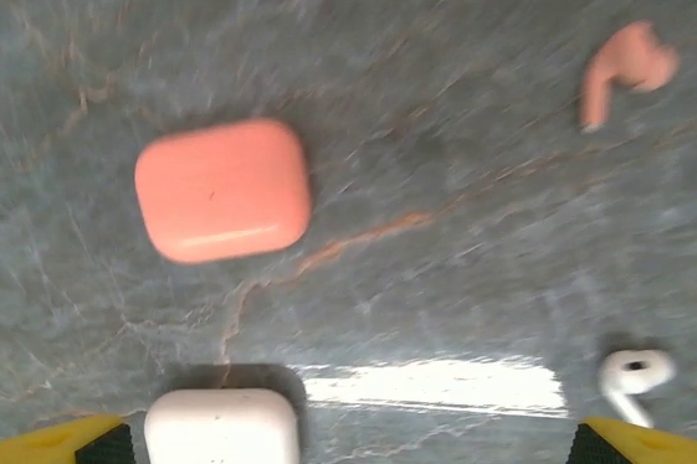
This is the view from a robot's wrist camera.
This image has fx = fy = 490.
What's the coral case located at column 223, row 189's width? Maybe 5.9cm.
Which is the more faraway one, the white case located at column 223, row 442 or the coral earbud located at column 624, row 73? The white case, by depth.
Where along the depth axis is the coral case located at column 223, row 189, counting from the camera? I'd estimate 16.3cm.
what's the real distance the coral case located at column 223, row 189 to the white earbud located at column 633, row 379 Just about 15.5cm.
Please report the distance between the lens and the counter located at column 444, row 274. It's about 17.9cm away.
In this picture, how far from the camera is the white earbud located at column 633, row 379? 16.6cm.
